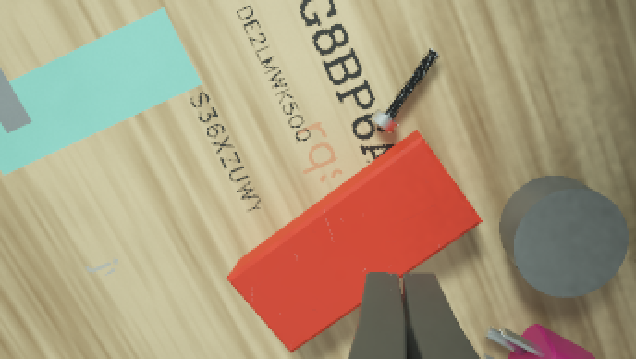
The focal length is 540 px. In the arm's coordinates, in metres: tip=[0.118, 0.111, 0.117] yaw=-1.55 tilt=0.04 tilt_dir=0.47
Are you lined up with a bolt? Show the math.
Bolt: pixel (403, 93)
Where the gripper would land: (393, 253)
Gap right in the image: about 0.003 m
Gap up in the image: about 0.054 m
Image right, in the arm's axes = (cos(yaw), sin(yaw)) = (cos(-1.55), sin(-1.55)) = (0.021, -1.000)
Image up, in the arm's axes = (-sin(yaw), cos(yaw)) = (1.000, 0.021)
Move = gap right * image right + gap up * image up = 0.003 * (0.021, -1.000) + 0.054 * (1.000, 0.021) = (0.054, -0.002) m
New position = tip + move = (0.118, 0.111) + (0.054, -0.002) = (0.172, 0.109) m
Length of the move = sqrt(0.054^2 + (-0.002)^2) = 0.054 m
Lined up (within 0.02 m)? 0.054 >= 0.02, so no
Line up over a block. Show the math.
Block: pixel (354, 241)
Where the gripper would land: (393, 253)
Gap right in the image: about -0.014 m
Gap up in the image: about 0.004 m
Image right, in the arm's axes = (cos(yaw), sin(yaw)) = (cos(-1.55), sin(-1.55)) = (0.021, -1.000)
Image up, in the arm's axes = (-sin(yaw), cos(yaw)) = (1.000, 0.021)
Move = gap right * image right + gap up * image up = -0.014 * (0.021, -1.000) + 0.004 * (1.000, 0.021) = (0.004, 0.014) m
New position = tip + move = (0.118, 0.111) + (0.004, 0.014) = (0.122, 0.125) m
Length of the move = sqrt(0.004^2 + 0.014^2) = 0.015 m
Lined up to begin with (within 0.02 m)? 0.015 < 0.02, so yes
